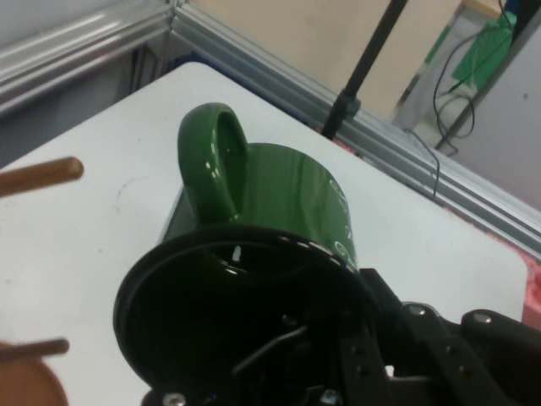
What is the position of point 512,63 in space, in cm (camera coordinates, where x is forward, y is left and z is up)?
(96.9, -45.3, 26.2)

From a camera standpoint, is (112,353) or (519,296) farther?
(519,296)

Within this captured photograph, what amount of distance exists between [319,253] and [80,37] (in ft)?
2.604

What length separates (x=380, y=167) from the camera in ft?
3.256

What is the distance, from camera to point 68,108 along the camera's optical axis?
976 mm

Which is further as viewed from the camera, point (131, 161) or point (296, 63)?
point (296, 63)

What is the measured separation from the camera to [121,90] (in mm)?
1155

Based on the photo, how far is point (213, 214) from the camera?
0.470 feet

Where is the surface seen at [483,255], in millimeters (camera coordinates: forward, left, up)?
(745, -306, -77)

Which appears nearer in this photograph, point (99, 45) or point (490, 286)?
point (490, 286)

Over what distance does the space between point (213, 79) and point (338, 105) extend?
207mm

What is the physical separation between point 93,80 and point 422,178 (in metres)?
0.663

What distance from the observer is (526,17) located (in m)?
0.912

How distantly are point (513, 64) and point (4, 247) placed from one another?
0.907 m

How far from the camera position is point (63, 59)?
2.581 feet

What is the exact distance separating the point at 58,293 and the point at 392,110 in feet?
2.534

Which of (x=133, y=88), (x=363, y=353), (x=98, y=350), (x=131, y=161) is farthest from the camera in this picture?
(x=133, y=88)

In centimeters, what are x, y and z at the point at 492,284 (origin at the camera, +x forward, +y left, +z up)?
(70.8, -30.4, -11.3)

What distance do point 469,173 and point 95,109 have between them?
0.766 metres

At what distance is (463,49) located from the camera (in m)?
0.988

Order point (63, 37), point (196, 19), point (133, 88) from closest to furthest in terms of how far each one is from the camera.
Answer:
point (63, 37) → point (196, 19) → point (133, 88)

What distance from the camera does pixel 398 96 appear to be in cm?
103.1

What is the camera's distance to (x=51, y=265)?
502mm
